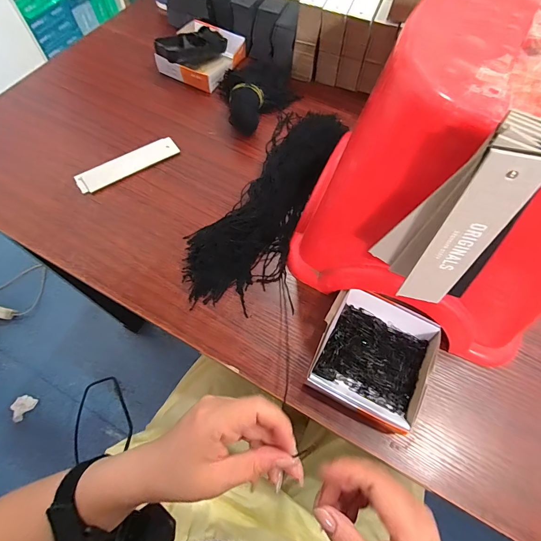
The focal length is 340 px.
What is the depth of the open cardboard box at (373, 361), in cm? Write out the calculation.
Edges: (319, 343), (426, 387)
True size ≈ 11.3 cm
Apparent size = √((426 - 319)² + (387 - 343)²) = 116 px
Depth = focal length · true size / apparent size = 340 · 11.3 / 116 = 33.1 cm
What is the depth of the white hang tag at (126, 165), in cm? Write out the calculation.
Edges: (77, 187), (175, 144)
True size ≈ 14.3 cm
Apparent size = √((175 - 77)² + (187 - 144)²) = 107 px
Depth = focal length · true size / apparent size = 340 · 14.3 / 107 = 45.4 cm
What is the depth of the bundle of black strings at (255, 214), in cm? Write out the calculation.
Edges: (326, 114), (246, 316)
True size ≈ 26.9 cm
Apparent size = √((326 - 246)² + (316 - 114)²) = 217 px
Depth = focal length · true size / apparent size = 340 · 26.9 / 217 = 42.1 cm
